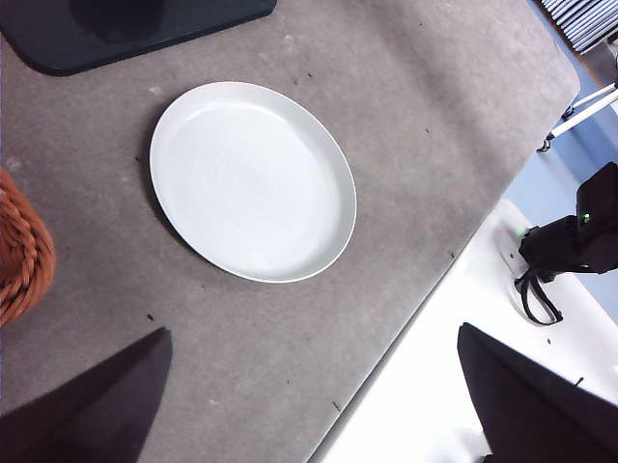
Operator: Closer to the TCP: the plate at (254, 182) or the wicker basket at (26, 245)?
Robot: wicker basket
